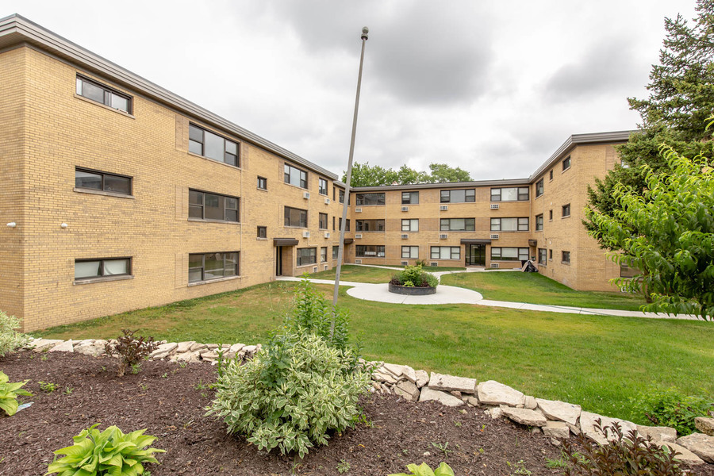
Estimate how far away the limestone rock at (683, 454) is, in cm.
297.3
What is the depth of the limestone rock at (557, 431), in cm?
347.2
